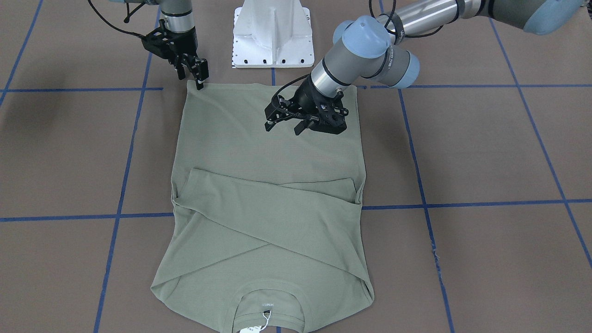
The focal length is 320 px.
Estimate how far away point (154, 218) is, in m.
0.813
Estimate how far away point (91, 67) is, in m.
1.003
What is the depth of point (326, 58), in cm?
61.0
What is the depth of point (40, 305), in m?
0.723
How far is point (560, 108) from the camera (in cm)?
101.7
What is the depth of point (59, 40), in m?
1.036
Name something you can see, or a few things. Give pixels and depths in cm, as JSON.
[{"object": "white shirt price tag", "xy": [253, 329], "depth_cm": 71.6}]
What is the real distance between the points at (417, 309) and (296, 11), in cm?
89.1
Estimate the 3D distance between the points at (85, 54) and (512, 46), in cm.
144.0
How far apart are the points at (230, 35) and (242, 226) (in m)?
0.657
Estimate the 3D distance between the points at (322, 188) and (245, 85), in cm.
40.9
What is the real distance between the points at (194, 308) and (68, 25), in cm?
102.0
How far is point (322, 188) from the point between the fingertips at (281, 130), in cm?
19.6
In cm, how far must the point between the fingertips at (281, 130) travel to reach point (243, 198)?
20.5
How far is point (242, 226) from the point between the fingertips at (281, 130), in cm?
26.2
